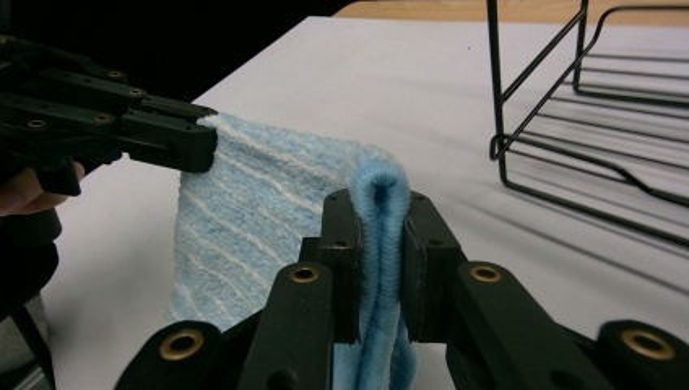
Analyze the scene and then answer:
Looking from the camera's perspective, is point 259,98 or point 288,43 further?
point 288,43

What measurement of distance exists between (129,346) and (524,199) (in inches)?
11.34

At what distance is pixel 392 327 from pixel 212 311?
0.371ft

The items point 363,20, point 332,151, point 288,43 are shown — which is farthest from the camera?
point 288,43

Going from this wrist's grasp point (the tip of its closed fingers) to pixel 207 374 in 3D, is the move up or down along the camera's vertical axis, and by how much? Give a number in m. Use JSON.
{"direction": "down", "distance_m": 0.018}

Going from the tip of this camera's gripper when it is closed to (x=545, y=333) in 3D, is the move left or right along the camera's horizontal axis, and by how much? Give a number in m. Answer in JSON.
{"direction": "right", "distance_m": 0.021}

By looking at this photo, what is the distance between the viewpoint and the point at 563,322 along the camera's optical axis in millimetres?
169

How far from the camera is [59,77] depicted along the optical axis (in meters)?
0.17

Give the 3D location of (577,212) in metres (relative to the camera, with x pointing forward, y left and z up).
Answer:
(0.204, -0.136, -0.010)

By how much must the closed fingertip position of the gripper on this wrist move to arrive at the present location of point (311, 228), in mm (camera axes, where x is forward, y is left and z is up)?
(20, 21, -6)

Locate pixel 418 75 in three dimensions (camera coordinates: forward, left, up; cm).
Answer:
(36.1, -7.6, 12.2)

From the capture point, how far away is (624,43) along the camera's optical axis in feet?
0.94

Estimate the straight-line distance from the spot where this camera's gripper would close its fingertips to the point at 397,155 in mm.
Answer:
185

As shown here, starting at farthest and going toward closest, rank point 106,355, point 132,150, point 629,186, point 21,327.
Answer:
point 21,327
point 106,355
point 629,186
point 132,150

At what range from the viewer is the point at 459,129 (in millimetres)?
287

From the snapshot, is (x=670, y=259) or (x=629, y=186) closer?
(x=670, y=259)

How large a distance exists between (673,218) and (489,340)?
0.656 ft

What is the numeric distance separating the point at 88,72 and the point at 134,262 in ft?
0.61

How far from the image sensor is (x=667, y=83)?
24.6cm

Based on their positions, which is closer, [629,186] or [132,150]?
[132,150]

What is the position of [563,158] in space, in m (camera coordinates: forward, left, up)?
(0.233, -0.146, 0.024)

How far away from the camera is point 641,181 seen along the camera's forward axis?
20.2 centimetres

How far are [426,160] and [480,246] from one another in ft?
0.29

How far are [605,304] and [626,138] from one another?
12.1 centimetres

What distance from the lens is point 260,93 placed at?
18.10 inches

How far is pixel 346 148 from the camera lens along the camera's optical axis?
111 millimetres

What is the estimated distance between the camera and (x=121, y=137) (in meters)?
0.16
